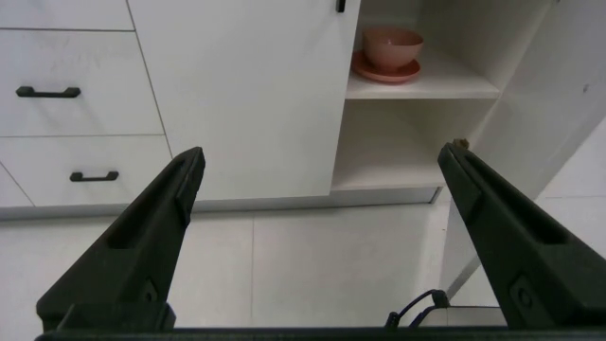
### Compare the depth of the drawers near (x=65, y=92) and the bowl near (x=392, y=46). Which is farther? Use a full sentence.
Of the drawers near (x=65, y=92) and the bowl near (x=392, y=46), the one farther from the camera is the bowl.

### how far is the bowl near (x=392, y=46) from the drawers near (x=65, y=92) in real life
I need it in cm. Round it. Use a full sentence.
The drawers near (x=65, y=92) and the bowl near (x=392, y=46) sit about 66 centimetres from each other.

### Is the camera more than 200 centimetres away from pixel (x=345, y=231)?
no

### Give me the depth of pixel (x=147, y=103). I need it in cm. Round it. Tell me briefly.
The camera is separated from pixel (x=147, y=103) by 61 centimetres.

